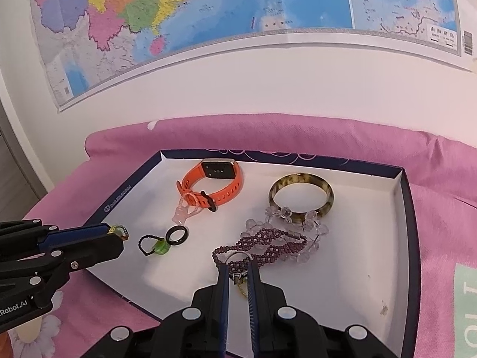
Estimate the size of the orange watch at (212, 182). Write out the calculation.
Real size: about 6.7 cm
Edge pixels: (187, 203), (237, 163)
Apparent size = sqrt((237 - 187)^2 + (203 - 163)^2) = 64 px
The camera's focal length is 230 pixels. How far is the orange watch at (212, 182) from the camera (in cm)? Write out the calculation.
Distance = focal length * real size / apparent size = 230 * 6.7 / 64 = 24.1 cm
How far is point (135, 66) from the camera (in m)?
0.32
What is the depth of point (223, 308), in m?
0.09
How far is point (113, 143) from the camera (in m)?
0.44
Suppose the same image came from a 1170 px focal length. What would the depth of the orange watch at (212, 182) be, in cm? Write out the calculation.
Distance = focal length * real size / apparent size = 1170 * 6.7 / 64 = 122.5 cm
